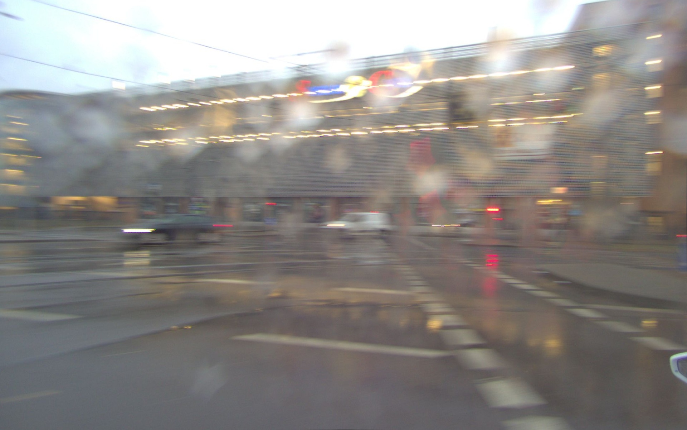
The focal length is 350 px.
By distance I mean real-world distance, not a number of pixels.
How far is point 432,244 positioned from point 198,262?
40.4 metres

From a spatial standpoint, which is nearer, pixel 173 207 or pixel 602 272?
pixel 602 272

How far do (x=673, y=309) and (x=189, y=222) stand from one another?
17850mm

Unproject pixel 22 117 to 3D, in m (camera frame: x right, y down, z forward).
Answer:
(-65.80, -19.47, 71.50)

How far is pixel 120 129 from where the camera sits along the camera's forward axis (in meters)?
66.3

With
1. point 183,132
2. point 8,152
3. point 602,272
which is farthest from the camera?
point 8,152

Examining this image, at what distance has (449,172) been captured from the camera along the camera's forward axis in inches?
1809

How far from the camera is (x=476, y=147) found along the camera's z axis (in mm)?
44882

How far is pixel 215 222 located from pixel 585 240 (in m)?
24.3

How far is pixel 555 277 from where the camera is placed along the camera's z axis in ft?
29.2

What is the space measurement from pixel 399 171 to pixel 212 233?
109 feet

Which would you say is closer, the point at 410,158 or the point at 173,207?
the point at 410,158

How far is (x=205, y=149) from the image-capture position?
58161 mm

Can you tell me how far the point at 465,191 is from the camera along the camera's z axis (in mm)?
45357

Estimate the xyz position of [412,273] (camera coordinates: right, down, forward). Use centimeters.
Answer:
(162, 131, 860)

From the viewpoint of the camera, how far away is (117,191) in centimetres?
6385

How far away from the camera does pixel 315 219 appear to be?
5231 centimetres

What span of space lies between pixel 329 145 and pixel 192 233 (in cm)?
3587

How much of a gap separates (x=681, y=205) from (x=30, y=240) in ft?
70.7

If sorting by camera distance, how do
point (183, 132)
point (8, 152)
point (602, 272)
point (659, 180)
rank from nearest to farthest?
point (602, 272) → point (659, 180) → point (183, 132) → point (8, 152)

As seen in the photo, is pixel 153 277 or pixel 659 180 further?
pixel 659 180

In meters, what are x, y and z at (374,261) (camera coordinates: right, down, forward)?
(2.01, 3.03, 25.30)

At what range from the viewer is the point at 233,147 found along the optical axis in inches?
2219
